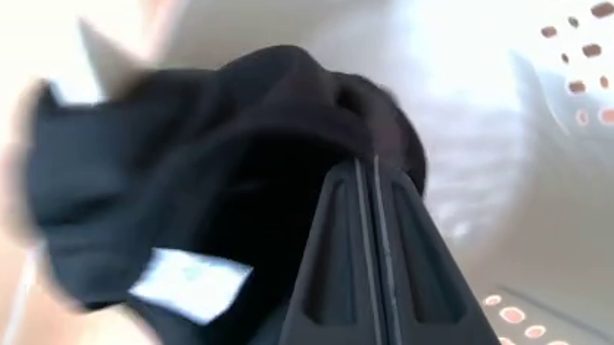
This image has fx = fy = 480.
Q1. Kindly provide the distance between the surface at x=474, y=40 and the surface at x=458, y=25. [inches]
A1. about 0.9 inches

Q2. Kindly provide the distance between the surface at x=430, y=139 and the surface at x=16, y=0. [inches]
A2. about 17.0 inches

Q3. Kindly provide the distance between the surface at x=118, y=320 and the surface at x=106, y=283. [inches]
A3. about 14.6 inches

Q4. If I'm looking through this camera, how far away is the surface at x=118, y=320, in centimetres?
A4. about 49.2 centimetres

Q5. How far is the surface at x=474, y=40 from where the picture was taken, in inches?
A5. about 19.2 inches

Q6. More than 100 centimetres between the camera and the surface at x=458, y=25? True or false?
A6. false

